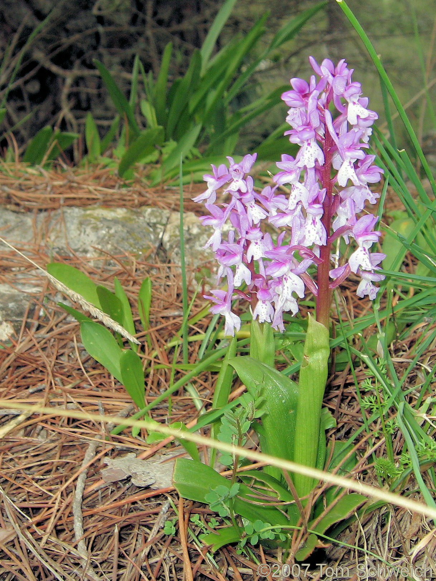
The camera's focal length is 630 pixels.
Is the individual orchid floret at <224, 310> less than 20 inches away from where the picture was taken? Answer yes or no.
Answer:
yes
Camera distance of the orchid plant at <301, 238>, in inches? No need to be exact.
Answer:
Close to 9 inches.
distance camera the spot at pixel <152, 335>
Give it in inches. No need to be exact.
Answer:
Looks like 13 inches.
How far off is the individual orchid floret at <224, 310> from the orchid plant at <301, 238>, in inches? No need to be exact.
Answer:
Somewhere around 2 inches.
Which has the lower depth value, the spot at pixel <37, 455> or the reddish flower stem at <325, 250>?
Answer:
The reddish flower stem at <325, 250> is in front.
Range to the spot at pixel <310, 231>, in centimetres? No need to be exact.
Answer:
Its depth is about 23 centimetres.
